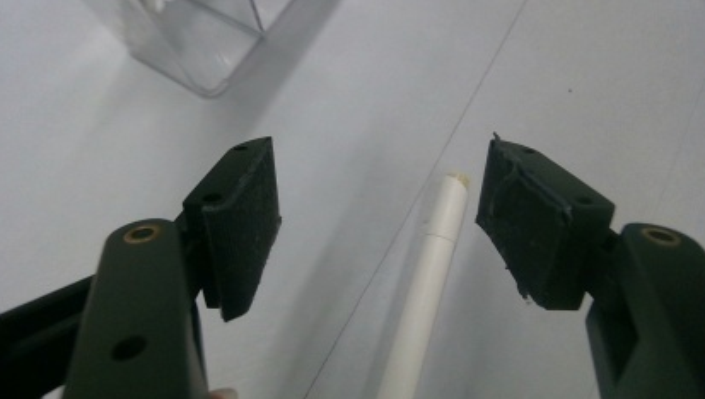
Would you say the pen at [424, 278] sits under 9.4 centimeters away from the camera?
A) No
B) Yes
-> A
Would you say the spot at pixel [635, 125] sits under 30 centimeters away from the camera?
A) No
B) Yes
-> B
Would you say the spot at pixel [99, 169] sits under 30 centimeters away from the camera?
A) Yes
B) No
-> A
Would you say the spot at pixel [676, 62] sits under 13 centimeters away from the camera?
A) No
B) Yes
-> A
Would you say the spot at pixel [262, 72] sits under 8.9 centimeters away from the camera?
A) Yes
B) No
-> B
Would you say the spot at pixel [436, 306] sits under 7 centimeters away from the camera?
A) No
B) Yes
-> A
